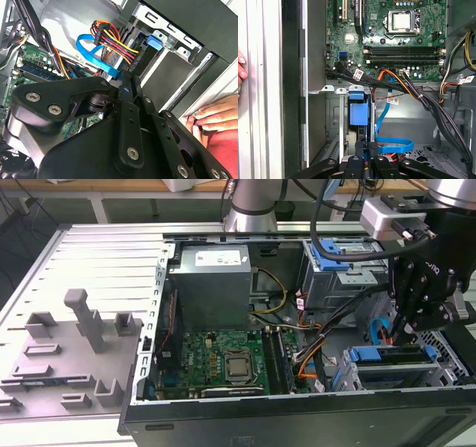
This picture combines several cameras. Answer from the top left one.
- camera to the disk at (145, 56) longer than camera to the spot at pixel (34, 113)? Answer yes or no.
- Yes.
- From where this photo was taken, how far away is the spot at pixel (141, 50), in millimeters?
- The camera is 159 mm from the spot at pixel (141, 50).
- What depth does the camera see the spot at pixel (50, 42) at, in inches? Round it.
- Depth: 9 in.
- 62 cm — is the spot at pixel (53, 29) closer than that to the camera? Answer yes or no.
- Yes.
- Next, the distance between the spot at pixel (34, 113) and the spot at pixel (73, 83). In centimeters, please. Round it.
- Around 4 cm.
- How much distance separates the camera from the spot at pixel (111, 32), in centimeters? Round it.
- It's about 18 cm away.
